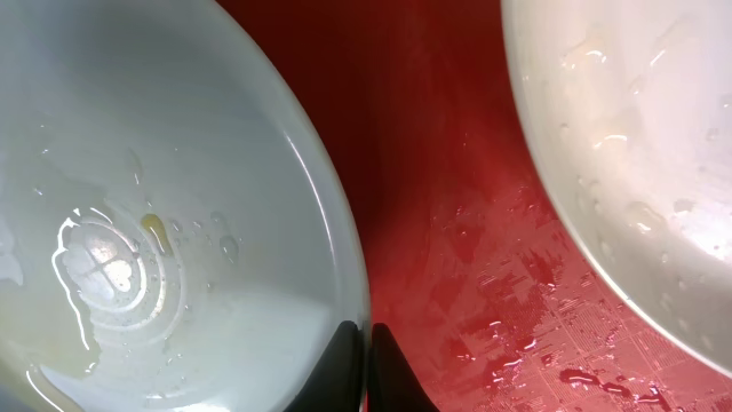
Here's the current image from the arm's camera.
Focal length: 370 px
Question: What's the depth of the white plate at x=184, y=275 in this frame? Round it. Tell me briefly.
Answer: I'd say 12 centimeters.

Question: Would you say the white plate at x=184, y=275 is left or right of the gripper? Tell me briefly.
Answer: I'm going with left.

